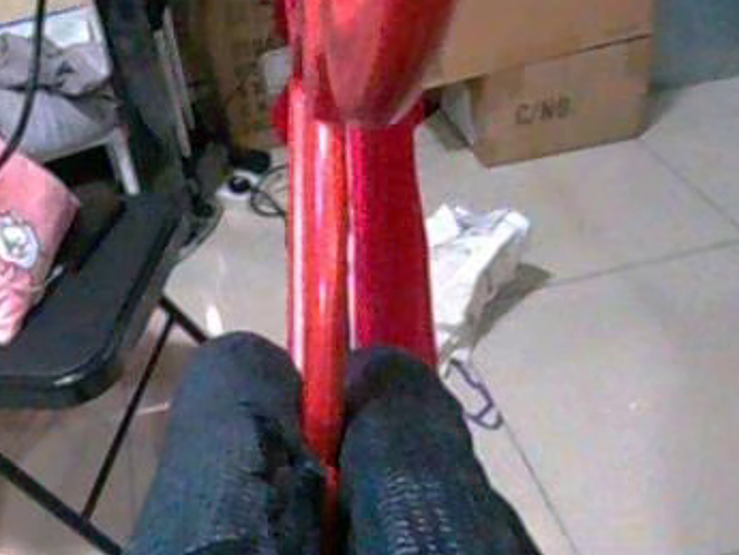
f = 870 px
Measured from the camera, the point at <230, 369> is 8 centimetres away.
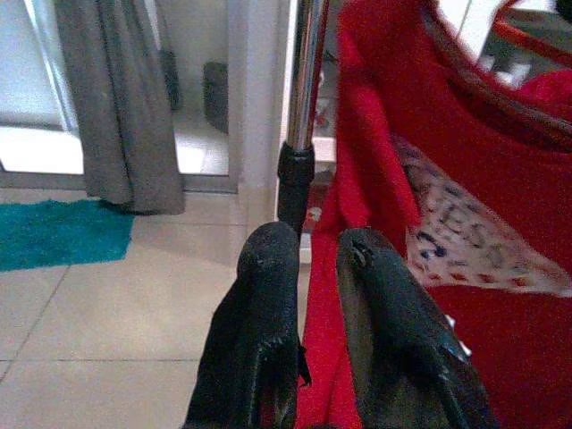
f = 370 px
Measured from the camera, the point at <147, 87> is 95 centimetres away.
